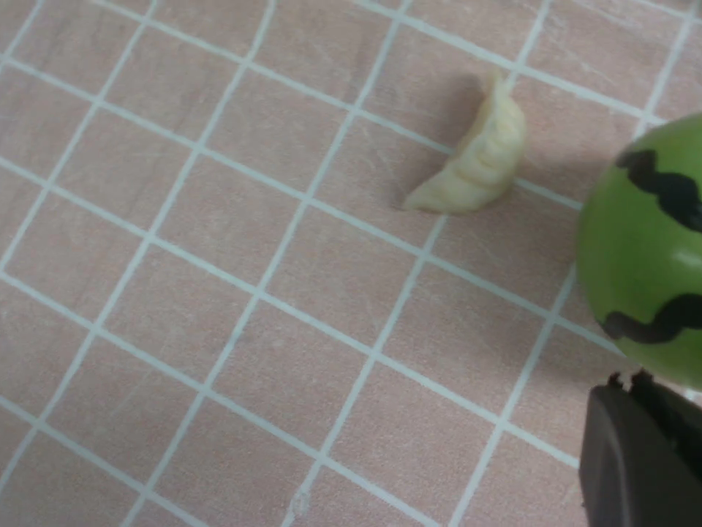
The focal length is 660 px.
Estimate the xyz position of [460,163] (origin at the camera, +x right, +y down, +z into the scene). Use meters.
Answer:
(0.036, -0.033, 0.216)

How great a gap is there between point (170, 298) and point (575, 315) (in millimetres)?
145

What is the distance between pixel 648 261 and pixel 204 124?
172mm

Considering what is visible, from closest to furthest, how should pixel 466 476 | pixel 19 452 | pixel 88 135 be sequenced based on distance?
1. pixel 466 476
2. pixel 19 452
3. pixel 88 135

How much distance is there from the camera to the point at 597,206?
0.181 metres

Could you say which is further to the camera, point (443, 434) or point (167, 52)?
point (167, 52)

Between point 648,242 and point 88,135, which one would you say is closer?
point 648,242

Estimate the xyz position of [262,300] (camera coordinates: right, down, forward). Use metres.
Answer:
(-0.032, 0.013, 0.241)

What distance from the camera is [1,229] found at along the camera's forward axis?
0.868ft

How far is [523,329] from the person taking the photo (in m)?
0.224

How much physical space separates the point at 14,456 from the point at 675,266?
0.227m

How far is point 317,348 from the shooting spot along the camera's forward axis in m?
0.234

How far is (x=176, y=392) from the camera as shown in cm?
23.8

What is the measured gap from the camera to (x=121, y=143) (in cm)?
26.5

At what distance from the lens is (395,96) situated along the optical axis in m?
0.251

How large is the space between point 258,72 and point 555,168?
0.392 feet

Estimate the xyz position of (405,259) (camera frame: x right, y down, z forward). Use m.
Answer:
(0.019, -0.001, 0.236)

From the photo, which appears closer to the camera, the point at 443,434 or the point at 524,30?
the point at 443,434

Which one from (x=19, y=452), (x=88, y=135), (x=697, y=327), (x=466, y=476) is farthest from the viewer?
(x=88, y=135)

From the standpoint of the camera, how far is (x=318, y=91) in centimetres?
25.7

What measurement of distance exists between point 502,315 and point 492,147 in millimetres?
57

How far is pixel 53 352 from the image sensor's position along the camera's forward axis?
249mm
